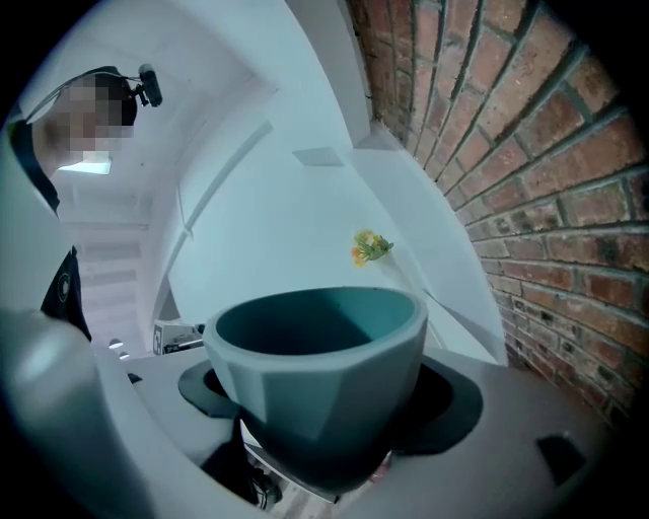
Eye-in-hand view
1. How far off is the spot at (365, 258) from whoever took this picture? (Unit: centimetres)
50.3 centimetres
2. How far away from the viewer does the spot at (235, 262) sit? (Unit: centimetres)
97.7 centimetres
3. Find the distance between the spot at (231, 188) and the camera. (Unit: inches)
38.6 inches
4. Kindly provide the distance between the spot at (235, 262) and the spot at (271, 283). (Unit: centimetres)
34.4 centimetres
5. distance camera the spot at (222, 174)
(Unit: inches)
39.0 inches
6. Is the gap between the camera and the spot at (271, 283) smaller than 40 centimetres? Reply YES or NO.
NO
